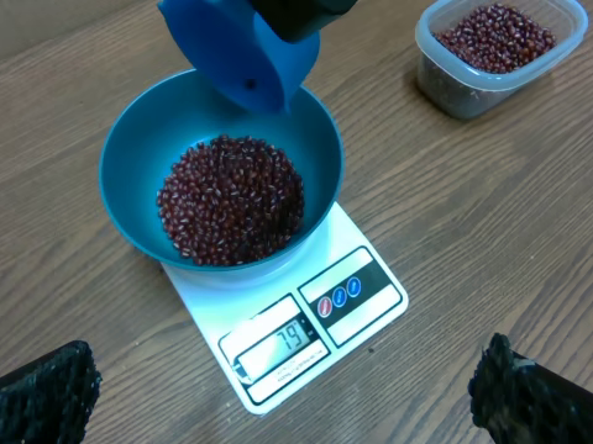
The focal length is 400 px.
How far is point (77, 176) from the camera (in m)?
0.39
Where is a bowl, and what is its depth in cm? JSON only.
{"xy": [180, 115], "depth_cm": 32.7}
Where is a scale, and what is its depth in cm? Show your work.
Location: (287, 312)
Opposite edges: (208, 343), (373, 248)
Apparent size = sqrt((373 - 208)^2 + (343 - 248)^2) = 190 px
Real size ≈ 15.1 cm
Distance from the camera = focal length * real size / apparent size = 400 * 15.1 / 190 = 31.8 cm
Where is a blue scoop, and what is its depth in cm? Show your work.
Location: (255, 53)
Opposite edges: (165, 19), (303, 79)
Apparent size = sqrt((303 - 165)^2 + (79 - 19)^2) = 150 px
Real size ≈ 8.4 cm
Distance from the camera = focal length * real size / apparent size = 400 * 8.4 / 150 = 22.4 cm
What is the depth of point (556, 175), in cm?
39.1
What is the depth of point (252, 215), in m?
0.31
